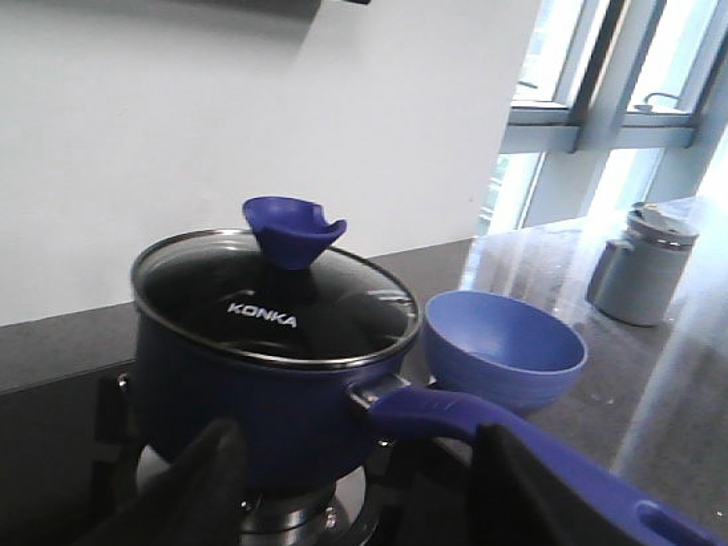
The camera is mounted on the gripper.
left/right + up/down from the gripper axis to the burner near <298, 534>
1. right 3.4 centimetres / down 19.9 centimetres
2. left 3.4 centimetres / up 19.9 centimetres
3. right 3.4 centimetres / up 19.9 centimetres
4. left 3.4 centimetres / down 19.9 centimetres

4

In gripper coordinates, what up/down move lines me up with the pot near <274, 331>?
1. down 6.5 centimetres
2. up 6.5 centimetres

1

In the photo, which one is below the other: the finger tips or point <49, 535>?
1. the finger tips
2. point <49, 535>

2

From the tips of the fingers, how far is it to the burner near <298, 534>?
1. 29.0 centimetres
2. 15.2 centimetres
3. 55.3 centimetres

1

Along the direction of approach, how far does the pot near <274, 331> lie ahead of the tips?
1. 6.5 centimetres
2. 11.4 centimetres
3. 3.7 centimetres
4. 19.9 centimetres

4

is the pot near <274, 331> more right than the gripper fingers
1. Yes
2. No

2

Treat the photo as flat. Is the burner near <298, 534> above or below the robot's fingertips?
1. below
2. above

1

